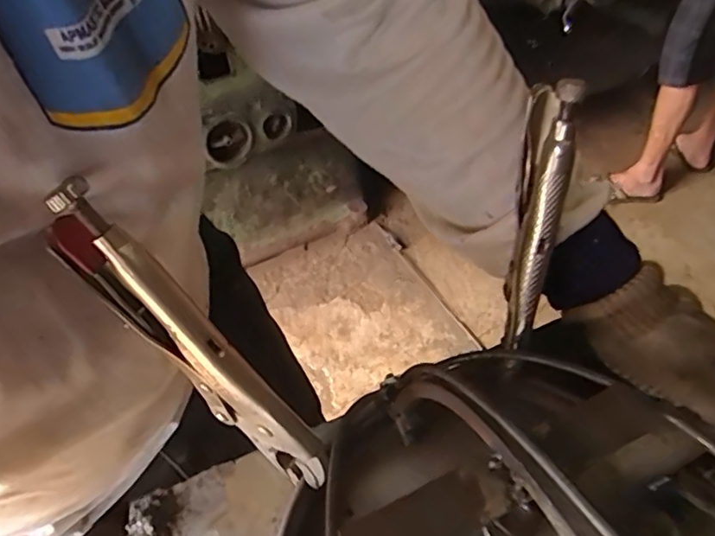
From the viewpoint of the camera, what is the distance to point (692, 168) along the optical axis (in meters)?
1.699

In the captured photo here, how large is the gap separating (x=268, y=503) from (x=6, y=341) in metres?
0.155

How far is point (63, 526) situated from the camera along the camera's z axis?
381 millimetres

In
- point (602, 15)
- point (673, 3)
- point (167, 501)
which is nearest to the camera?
point (167, 501)

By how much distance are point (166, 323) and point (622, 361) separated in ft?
0.771

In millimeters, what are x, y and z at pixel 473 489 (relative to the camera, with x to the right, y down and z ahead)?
(47, 89, 227)

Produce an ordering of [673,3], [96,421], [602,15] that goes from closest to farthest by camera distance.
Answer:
[96,421], [673,3], [602,15]

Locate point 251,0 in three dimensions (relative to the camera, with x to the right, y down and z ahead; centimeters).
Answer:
(-5.2, -13.1, 28.4)

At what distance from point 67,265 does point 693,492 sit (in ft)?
1.092

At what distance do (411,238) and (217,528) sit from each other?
135.8 cm

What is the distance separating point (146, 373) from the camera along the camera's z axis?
29.9 cm

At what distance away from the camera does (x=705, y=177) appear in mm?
1673

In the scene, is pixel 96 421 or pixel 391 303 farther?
pixel 391 303

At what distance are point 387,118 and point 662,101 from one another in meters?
1.402

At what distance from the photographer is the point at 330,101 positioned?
0.316 m

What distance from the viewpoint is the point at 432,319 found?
56.00 inches

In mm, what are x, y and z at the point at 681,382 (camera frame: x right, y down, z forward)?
(165, 58, 281)

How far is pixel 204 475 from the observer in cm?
32.7

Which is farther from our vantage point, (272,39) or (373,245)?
(373,245)

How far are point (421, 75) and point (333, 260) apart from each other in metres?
1.298

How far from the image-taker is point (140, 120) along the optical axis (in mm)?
230

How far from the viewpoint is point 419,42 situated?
11.61 inches

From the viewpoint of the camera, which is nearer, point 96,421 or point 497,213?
point 96,421
